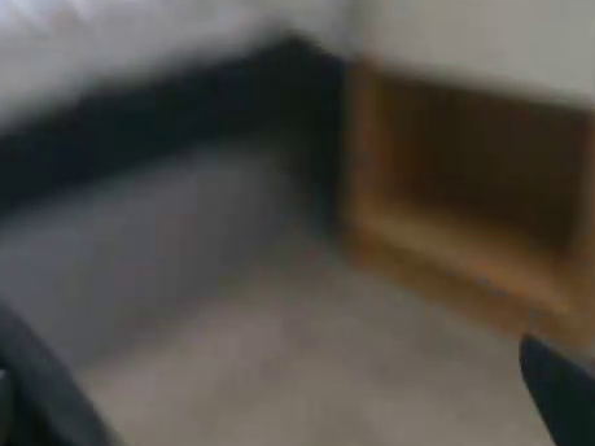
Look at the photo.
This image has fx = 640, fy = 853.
If you measured from the camera, how much farther would the spot at (x=315, y=44) be than the spot at (x=151, y=310)?
Answer: about 176 mm
Which is farther out, the spot at (x=147, y=236) or the spot at (x=243, y=239)?
Answer: the spot at (x=243, y=239)
Between the spot at (x=170, y=62) and the spot at (x=490, y=106), what's closest to the camera?
Answer: the spot at (x=170, y=62)
At what distance from the camera does the spot at (x=79, y=302) appear?
Answer: about 826 mm
